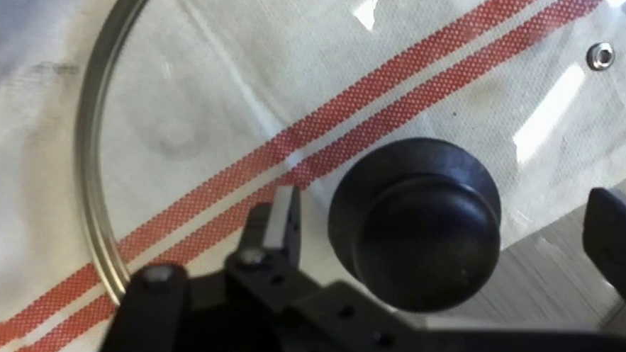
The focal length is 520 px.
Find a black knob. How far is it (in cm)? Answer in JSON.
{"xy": [415, 198], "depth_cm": 17.1}
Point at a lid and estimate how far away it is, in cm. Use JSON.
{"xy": [339, 23], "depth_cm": 19.5}
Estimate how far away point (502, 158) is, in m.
0.211
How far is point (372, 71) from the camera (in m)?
0.200
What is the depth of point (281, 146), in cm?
20.7
